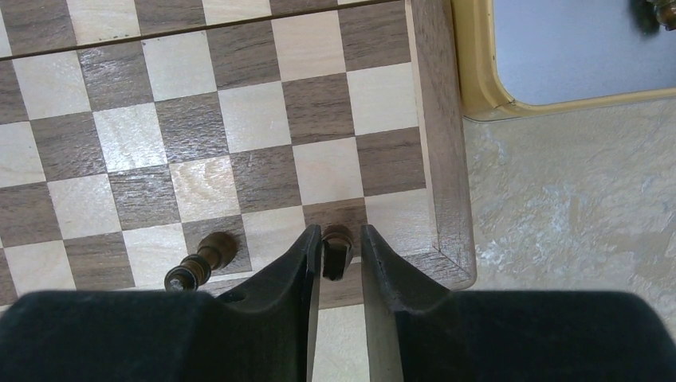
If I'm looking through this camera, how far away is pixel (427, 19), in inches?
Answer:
That's 6.2 inches.
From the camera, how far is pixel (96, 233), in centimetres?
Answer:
Around 17.2 centimetres.
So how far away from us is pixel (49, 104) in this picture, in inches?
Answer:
It's roughly 6.4 inches from the lens.
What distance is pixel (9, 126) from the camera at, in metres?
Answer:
The depth is 0.164 metres.
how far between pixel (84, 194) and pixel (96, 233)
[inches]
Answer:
Best guess: 0.8 inches.
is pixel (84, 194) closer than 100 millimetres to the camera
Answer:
No.
